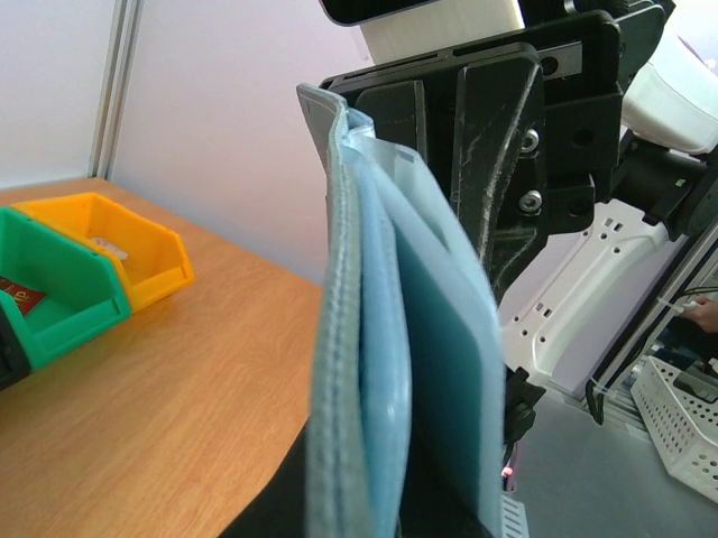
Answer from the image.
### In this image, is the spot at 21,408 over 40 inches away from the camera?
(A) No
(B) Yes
A

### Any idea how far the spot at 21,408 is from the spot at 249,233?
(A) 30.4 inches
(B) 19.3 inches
B

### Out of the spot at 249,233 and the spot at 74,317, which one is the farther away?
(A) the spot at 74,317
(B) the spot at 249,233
B

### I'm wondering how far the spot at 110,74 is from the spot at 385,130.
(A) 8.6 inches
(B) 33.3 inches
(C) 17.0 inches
B

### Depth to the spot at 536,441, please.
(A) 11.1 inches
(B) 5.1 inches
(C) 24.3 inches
C

